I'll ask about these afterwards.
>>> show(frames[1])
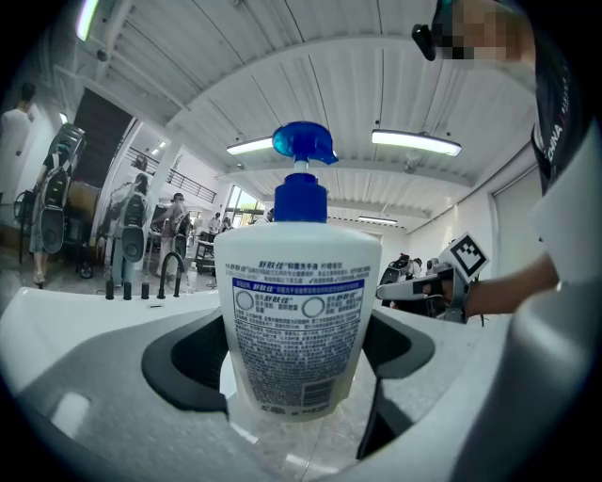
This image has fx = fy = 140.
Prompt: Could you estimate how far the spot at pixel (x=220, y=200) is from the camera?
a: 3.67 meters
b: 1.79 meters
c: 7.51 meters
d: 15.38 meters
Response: c: 7.51 meters

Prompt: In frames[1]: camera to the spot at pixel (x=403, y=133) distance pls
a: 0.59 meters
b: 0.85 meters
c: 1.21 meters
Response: c: 1.21 meters

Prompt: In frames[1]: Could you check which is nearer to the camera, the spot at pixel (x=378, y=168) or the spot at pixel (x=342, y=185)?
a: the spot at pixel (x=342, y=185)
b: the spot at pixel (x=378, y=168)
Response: b: the spot at pixel (x=378, y=168)

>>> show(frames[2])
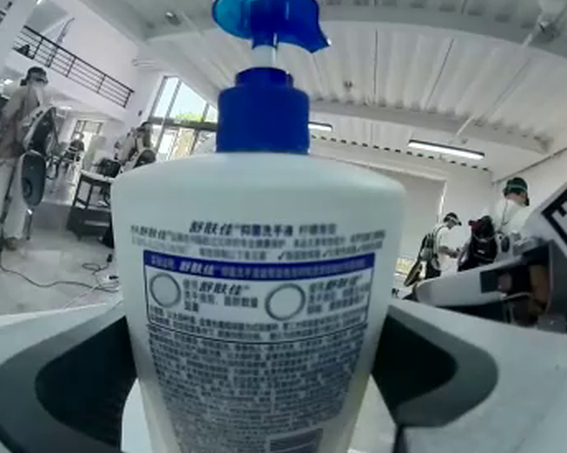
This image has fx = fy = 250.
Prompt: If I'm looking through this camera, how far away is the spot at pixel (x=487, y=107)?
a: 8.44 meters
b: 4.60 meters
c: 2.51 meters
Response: c: 2.51 meters

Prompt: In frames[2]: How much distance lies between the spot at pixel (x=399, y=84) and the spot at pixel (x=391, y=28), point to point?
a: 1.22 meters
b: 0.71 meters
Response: a: 1.22 meters

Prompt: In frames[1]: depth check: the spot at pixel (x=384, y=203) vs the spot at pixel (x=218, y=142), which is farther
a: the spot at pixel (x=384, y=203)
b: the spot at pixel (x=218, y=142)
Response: a: the spot at pixel (x=384, y=203)

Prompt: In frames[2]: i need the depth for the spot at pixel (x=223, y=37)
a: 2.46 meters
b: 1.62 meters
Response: a: 2.46 meters

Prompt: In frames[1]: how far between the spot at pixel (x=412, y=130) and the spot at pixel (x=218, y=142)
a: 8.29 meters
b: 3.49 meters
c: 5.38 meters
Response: b: 3.49 meters

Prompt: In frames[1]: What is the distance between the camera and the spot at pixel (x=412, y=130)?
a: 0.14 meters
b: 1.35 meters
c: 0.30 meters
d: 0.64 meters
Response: b: 1.35 meters

